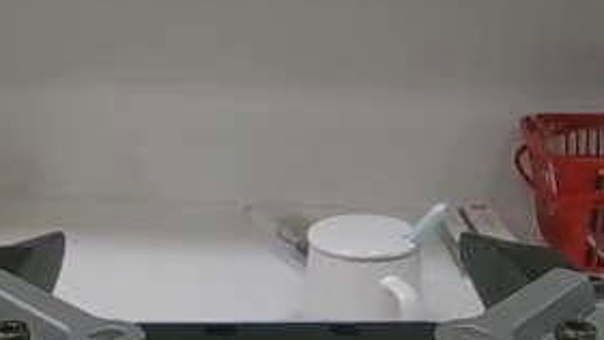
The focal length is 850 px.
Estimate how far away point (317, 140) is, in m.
0.958
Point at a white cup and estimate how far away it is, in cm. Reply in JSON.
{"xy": [362, 257], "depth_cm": 59.9}
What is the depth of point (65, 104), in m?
0.987
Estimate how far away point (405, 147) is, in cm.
94.7
